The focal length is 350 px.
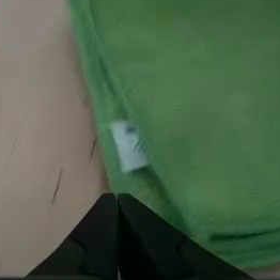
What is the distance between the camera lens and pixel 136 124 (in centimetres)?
13.9

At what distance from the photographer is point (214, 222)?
11.9cm

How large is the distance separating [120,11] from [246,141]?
84mm

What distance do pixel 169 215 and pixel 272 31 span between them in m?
0.10

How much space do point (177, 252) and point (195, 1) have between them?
136mm

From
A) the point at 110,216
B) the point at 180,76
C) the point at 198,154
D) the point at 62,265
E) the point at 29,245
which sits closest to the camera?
the point at 62,265

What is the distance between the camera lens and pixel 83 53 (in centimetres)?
16.0

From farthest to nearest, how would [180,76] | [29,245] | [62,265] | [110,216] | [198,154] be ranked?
[180,76] > [198,154] > [29,245] > [110,216] > [62,265]

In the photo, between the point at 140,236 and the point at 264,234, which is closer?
the point at 140,236

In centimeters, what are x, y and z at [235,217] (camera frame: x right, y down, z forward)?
(3.2, 2.6, 12.2)

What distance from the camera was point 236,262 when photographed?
0.382ft

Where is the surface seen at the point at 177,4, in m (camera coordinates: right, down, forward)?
(0.017, -0.064, 0.171)

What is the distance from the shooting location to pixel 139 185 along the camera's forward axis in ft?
0.42

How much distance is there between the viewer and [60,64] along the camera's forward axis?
16.8 cm

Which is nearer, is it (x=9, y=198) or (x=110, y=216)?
(x=110, y=216)

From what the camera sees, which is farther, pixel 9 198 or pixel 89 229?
pixel 9 198

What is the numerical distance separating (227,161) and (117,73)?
5.9cm

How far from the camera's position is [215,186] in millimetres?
128

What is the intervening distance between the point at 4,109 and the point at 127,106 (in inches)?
2.15

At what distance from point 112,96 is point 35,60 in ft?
0.16

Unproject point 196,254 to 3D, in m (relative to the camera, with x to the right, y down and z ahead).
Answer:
(0.011, 0.022, 0.068)

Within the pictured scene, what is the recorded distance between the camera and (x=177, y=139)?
13.8 cm

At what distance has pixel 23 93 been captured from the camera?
6.08 inches
